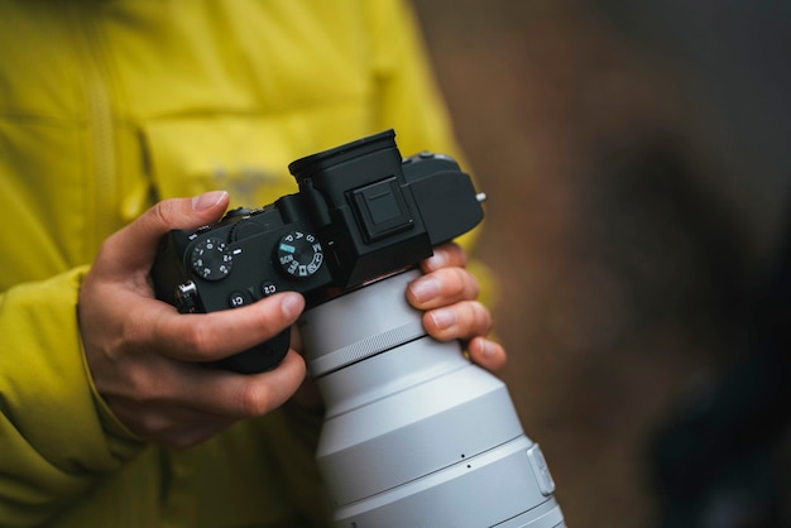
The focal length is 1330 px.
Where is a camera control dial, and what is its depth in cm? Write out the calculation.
Pixel: (300, 254)
Edge pixels: (289, 231), (310, 276)
Span in the image = sqrt((310 - 289)**2 + (276 - 231)**2) = 50 px
Physical span ~ 1.8 cm
Distance from the camera = focal length * physical span / span in the image = 1330 * 1.8 / 50 = 47.9 cm
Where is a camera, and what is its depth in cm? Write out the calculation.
Pixel: (319, 234)
Edge pixels: (162, 300), (468, 176)
Span in the image = sqrt((468 - 162)**2 + (300 - 176)**2) = 330 px
Physical span ~ 12.1 cm
Distance from the camera = focal length * physical span / span in the image = 1330 * 12.1 / 330 = 48.8 cm
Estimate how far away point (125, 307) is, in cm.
48.8
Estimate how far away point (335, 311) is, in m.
0.503
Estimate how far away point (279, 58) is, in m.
0.636
